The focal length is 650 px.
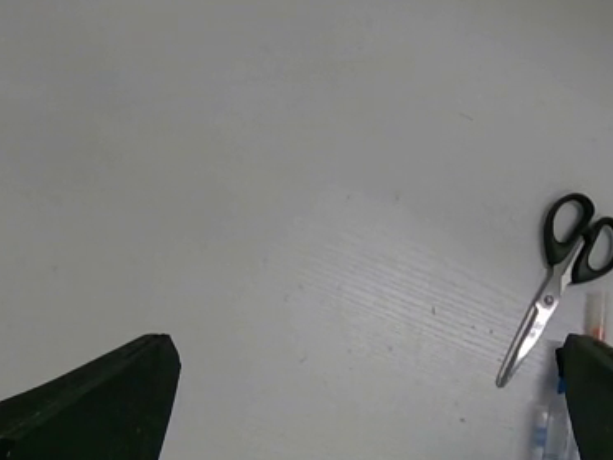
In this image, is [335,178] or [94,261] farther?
[335,178]

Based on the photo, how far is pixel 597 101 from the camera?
49.5 cm

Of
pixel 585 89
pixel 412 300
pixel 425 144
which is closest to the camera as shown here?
pixel 412 300

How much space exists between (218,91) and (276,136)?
1.80 inches

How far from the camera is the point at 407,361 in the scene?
40.1 cm

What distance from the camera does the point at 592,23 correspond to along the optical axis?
0.518m

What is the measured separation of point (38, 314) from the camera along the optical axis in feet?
1.212

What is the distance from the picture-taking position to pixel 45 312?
1.215 ft

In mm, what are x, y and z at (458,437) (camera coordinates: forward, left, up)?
(393, -96, -132)

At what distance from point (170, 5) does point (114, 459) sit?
14.75 inches

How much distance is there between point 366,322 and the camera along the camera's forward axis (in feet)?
1.324

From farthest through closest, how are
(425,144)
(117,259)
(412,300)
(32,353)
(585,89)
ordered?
(585,89)
(425,144)
(412,300)
(117,259)
(32,353)

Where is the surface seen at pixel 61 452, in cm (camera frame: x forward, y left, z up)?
(10.2, 3.7, -3.4)

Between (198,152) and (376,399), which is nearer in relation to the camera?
(376,399)

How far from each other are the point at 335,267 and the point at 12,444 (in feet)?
1.068

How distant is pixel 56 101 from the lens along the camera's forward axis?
0.407m

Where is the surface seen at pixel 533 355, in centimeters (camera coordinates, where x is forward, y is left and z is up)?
(41.9, -15.4, -8.5)

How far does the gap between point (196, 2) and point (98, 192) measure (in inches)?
5.71

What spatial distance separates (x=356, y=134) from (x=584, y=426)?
334 mm

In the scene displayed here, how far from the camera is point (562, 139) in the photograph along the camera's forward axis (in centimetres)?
47.7

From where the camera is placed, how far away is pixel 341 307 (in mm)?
404

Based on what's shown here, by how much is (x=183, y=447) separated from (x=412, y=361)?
0.146 m

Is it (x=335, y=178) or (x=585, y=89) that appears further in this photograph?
(x=585, y=89)
